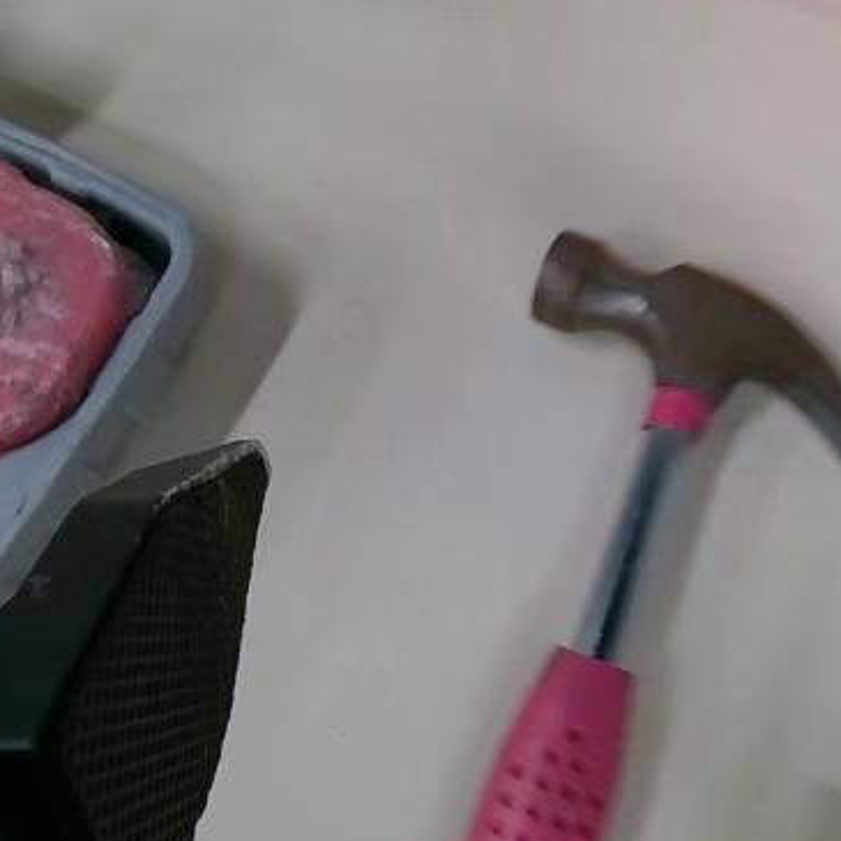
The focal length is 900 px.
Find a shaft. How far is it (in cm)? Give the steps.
Position in the image: (623, 565)
Edge pixels: (590, 653), (672, 428)
Size in the image = √((672 - 590)² + (653 - 428)²) = 239 px
Real size ≈ 4.3 cm
Distance = focal length × real size / size in the image = 900 × 4.3 / 239 = 16.2 cm
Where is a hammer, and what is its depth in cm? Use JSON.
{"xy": [706, 330], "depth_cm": 16.7}
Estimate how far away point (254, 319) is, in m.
0.18
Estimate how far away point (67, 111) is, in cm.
20.8
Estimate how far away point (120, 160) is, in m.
0.20
